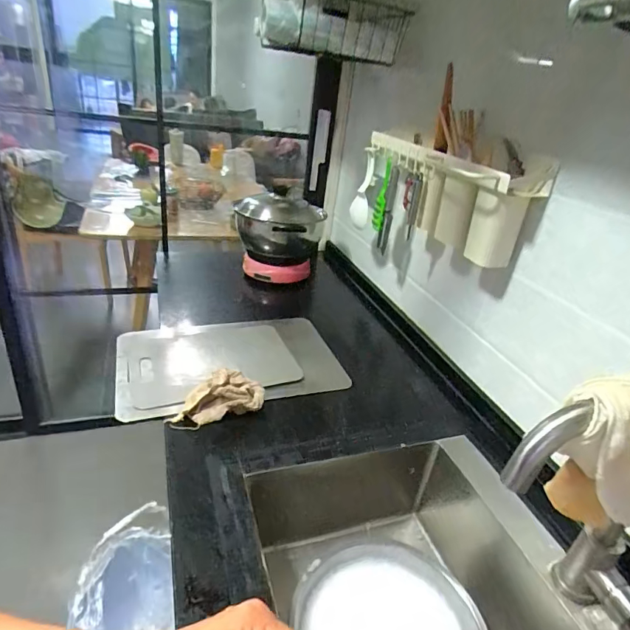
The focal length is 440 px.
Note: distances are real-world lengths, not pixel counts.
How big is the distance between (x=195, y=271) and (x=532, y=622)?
111.7cm

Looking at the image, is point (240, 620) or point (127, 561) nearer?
point (240, 620)

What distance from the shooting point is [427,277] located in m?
1.019

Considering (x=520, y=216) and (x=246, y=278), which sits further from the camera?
(x=246, y=278)

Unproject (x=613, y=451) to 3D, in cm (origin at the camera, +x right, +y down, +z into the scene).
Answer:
(24.5, 11.2, 36.1)

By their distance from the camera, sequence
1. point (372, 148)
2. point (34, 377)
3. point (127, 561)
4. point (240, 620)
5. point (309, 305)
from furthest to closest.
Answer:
point (34, 377) > point (309, 305) > point (372, 148) > point (127, 561) > point (240, 620)

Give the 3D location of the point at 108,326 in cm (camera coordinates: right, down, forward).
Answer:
(-119.2, 6.6, 253.2)

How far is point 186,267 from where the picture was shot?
1324mm

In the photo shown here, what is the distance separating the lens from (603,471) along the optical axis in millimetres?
371

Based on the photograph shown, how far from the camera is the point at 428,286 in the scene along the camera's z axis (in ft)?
3.358

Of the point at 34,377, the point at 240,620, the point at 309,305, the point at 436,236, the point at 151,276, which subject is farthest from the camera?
the point at 151,276

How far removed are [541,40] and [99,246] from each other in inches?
86.35

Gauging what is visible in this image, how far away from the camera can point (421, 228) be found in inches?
36.72

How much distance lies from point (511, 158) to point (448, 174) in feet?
0.339

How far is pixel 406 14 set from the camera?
36.00 inches

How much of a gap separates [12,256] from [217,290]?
834 millimetres

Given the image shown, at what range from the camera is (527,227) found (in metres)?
0.731

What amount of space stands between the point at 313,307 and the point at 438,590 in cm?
74.0

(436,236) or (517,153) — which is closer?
(517,153)

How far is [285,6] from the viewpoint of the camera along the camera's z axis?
94.0cm

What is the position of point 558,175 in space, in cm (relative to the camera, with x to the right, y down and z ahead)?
(37.3, -21.3, 67.3)

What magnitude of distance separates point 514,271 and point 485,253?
0.188ft

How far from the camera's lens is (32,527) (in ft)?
4.362
